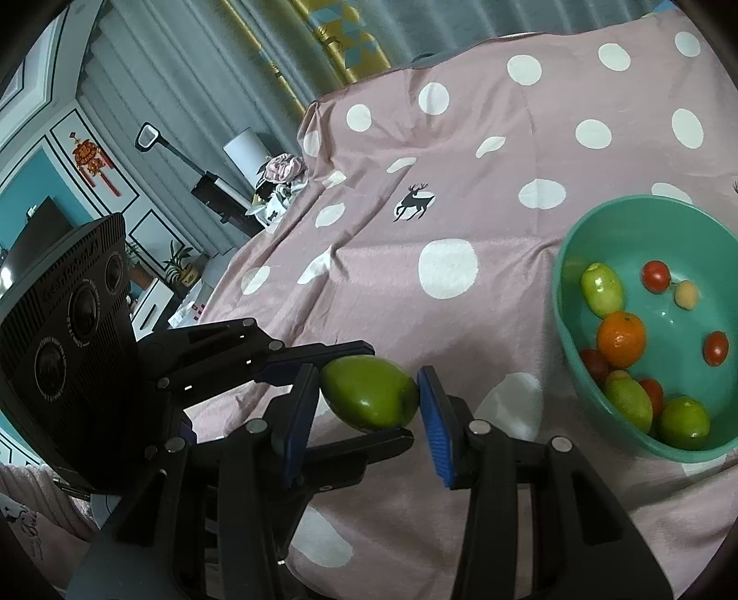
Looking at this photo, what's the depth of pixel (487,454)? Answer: 63 mm
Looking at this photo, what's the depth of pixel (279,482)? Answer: 63 mm
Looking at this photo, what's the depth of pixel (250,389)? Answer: 310 mm
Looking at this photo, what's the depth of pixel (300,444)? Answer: 78 mm
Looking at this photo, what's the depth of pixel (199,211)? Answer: 1805 mm
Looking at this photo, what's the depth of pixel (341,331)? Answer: 326 mm
